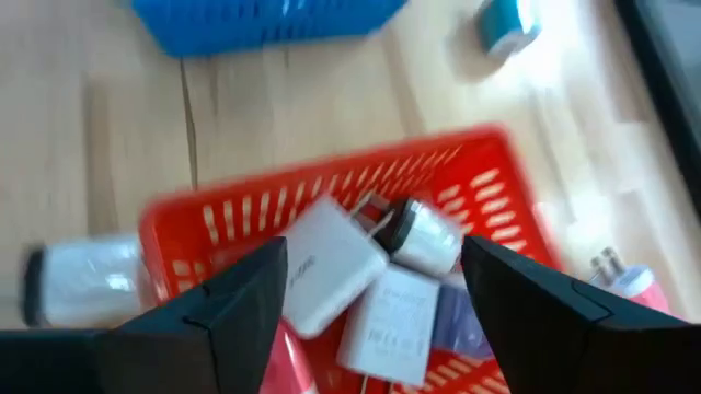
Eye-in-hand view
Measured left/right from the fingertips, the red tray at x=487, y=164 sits 5.6 cm right.
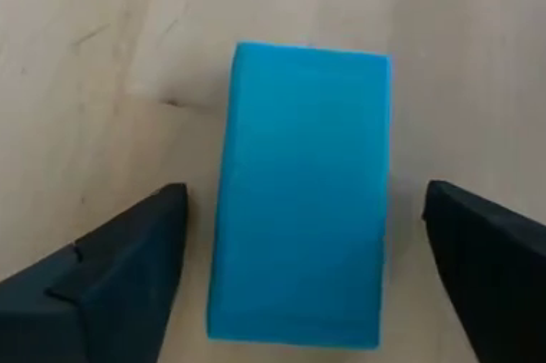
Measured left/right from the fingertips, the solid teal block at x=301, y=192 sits 0.5 cm left.
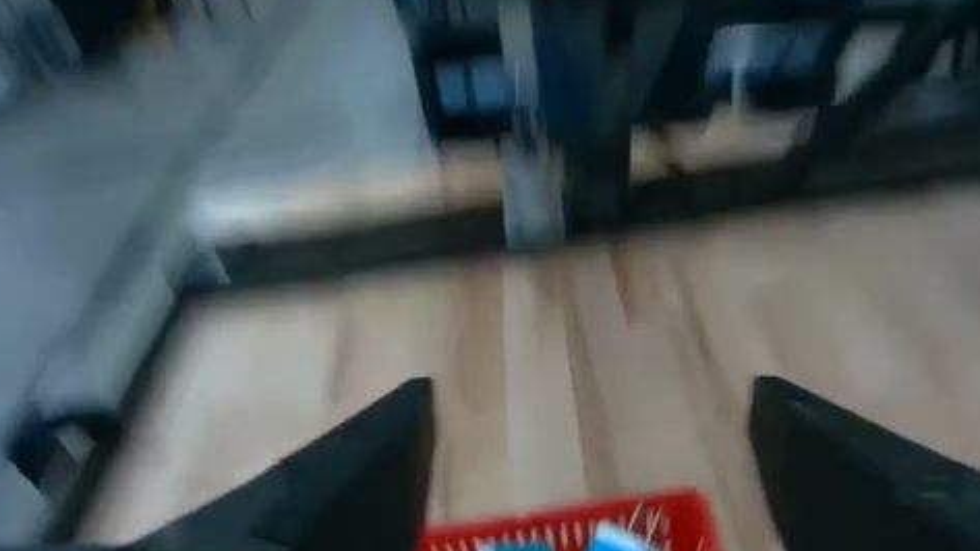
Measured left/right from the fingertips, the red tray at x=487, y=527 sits 3.3 cm left.
